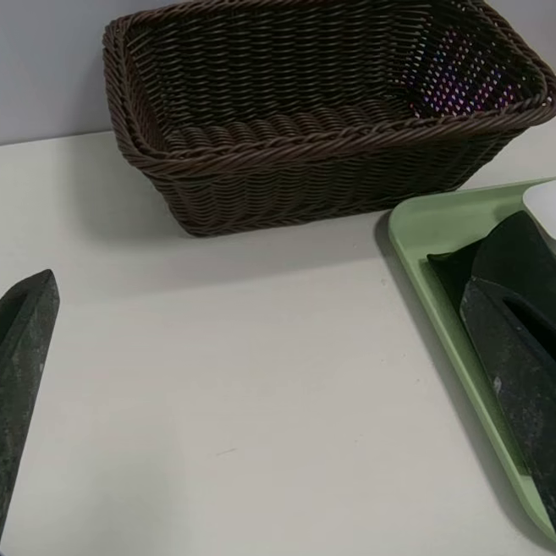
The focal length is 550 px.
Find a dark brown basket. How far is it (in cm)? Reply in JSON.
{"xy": [305, 111], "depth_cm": 50.4}
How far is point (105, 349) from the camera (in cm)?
36.6
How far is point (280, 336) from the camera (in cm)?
36.5
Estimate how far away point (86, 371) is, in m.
0.356
